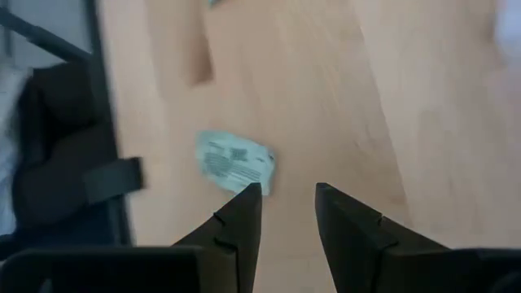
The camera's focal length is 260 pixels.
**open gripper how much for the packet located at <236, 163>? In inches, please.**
1.4 inches

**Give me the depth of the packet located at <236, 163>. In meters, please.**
0.162 meters

